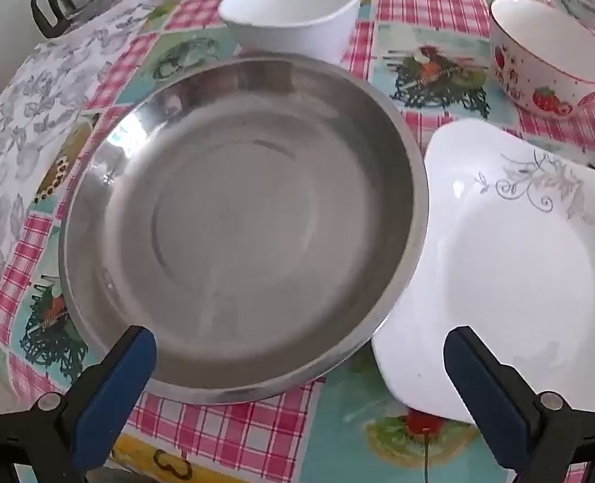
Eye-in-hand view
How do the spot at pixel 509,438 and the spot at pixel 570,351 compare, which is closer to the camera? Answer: The spot at pixel 509,438.
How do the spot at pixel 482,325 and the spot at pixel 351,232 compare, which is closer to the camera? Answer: The spot at pixel 482,325.
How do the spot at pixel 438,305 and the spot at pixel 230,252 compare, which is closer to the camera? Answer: The spot at pixel 438,305.
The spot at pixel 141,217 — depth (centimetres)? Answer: Around 22.6 centimetres.
